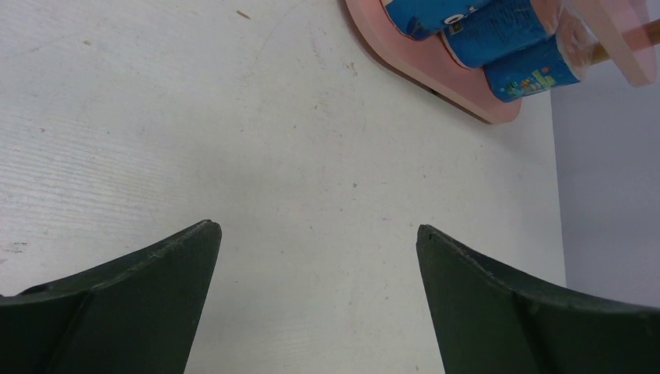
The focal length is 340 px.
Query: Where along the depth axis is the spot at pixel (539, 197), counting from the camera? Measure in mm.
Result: Somewhere near 631mm.
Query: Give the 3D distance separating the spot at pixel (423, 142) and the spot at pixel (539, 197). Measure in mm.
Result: Close to 355mm.
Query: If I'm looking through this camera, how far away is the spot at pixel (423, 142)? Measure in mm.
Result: Looks like 424mm.
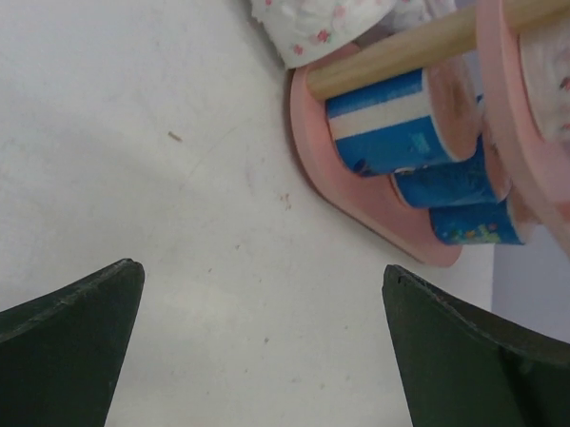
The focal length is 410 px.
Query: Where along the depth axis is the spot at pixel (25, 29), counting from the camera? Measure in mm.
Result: Somewhere near 237mm.
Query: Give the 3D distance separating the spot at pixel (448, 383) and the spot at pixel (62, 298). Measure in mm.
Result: Close to 95mm.
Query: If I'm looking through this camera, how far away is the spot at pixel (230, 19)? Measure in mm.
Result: Looks like 358mm.
